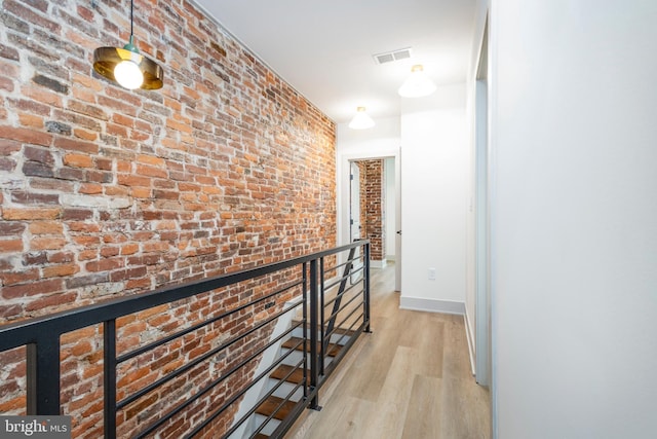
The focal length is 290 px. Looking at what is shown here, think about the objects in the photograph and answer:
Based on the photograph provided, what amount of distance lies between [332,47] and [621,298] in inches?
114

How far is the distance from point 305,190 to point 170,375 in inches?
118

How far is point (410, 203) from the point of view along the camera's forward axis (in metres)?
3.71

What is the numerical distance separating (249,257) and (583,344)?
2.54 m

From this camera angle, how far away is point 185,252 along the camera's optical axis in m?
2.02

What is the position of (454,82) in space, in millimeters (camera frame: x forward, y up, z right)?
(3406, 1582, 1457)

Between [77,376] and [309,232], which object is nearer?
[77,376]

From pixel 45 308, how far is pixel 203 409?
1388 millimetres

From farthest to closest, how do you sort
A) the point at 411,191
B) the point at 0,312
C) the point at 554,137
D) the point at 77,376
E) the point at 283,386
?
the point at 411,191
the point at 283,386
the point at 77,376
the point at 0,312
the point at 554,137

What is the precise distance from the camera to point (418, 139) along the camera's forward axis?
363 cm

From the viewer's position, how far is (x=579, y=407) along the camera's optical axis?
17.2 inches

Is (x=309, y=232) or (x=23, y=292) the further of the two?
(x=309, y=232)

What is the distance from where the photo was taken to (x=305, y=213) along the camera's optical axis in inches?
151

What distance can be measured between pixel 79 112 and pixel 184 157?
64cm

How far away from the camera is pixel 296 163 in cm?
359

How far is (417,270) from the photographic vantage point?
12.1 feet

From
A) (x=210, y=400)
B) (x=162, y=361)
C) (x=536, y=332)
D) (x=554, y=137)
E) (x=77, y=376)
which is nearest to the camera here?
(x=554, y=137)

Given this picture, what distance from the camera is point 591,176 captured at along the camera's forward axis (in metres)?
0.41

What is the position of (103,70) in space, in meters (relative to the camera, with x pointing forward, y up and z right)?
(1.38, 0.70, -1.06)

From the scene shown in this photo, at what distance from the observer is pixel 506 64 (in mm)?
1021

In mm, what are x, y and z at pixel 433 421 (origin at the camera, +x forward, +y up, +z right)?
(1678, -1148, 600)

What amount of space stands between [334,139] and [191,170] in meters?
2.98

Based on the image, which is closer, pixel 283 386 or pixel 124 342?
pixel 124 342
